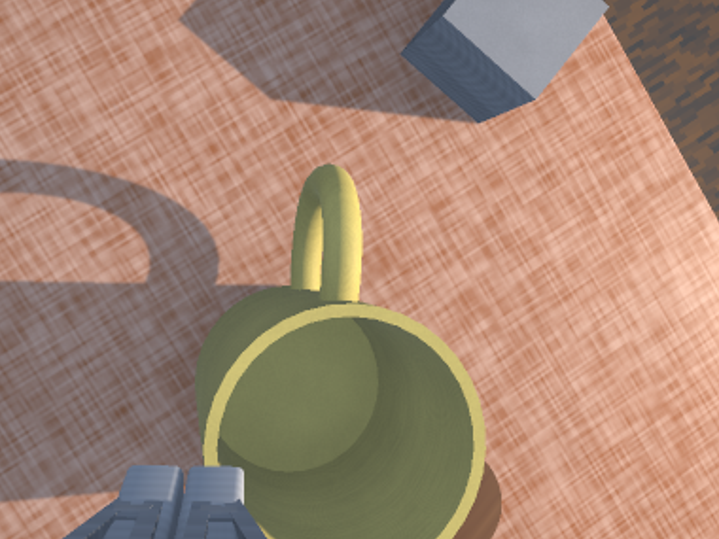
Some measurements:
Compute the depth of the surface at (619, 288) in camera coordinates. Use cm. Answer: 26
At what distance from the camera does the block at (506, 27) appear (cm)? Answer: 20
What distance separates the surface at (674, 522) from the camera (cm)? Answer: 27
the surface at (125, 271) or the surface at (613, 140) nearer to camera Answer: surface at (125, 271)
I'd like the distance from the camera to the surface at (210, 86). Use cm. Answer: 22
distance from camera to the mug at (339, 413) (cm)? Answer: 23
